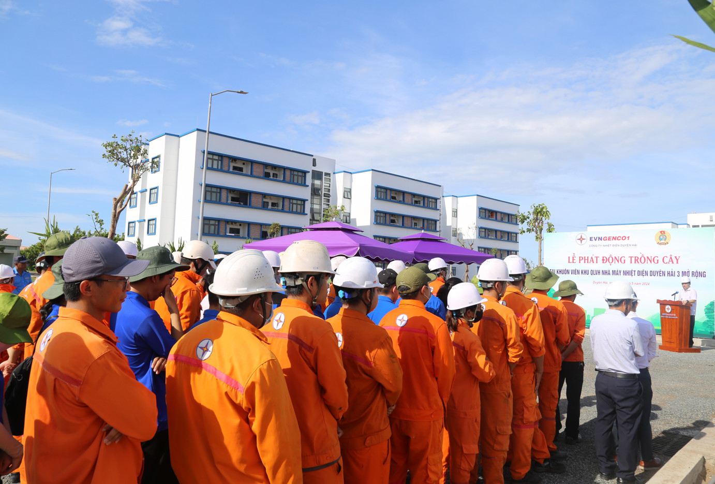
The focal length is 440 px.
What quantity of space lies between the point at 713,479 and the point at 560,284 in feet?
13.6

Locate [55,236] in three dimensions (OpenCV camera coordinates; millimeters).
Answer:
(-2906, -50, 4223)

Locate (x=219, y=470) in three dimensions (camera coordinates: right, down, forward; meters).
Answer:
(-0.61, 1.00, 1.92)

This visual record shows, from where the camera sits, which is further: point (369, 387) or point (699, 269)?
point (699, 269)

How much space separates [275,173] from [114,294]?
141 feet

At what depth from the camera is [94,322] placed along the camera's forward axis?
76.9 inches

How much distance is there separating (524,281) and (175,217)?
38875 mm

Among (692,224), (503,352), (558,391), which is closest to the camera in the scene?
(503,352)

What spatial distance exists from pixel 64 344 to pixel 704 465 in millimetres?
5595

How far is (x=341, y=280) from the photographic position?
3098 millimetres

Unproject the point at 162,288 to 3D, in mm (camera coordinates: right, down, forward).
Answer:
(-1371, 327, 3084)

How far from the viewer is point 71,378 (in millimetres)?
1723

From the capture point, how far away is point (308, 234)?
10.7m

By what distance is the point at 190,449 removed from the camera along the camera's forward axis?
6.50 ft

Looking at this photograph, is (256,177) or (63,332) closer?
(63,332)

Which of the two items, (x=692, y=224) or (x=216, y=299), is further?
(x=692, y=224)

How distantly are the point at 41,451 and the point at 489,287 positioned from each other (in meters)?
3.81

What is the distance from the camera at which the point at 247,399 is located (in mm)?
1812

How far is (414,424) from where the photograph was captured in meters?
3.42

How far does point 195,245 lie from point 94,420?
3412mm

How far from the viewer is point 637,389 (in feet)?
14.5

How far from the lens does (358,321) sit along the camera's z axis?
301 cm

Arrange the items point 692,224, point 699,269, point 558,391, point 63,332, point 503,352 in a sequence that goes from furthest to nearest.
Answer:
point 692,224 → point 699,269 → point 558,391 → point 503,352 → point 63,332
